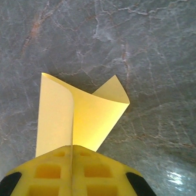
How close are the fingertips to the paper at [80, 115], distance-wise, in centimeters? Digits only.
3.5
